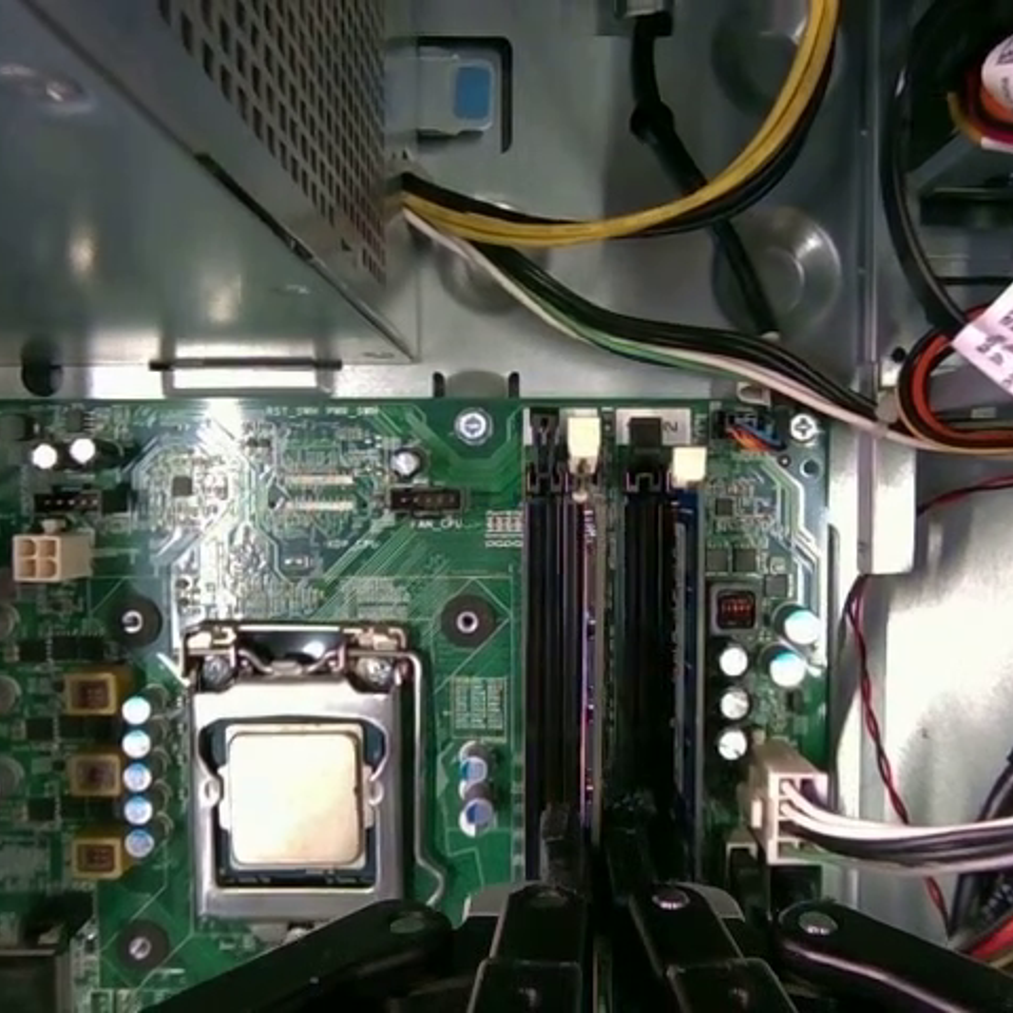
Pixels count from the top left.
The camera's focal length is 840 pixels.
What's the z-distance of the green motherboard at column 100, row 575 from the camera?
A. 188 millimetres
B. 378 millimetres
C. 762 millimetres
A
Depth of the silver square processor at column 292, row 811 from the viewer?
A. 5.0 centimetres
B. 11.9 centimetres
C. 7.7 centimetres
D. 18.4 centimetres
D
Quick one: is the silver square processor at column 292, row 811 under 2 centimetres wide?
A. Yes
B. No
B
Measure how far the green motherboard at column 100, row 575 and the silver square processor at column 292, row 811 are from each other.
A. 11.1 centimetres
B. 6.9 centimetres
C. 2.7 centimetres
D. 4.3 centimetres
B
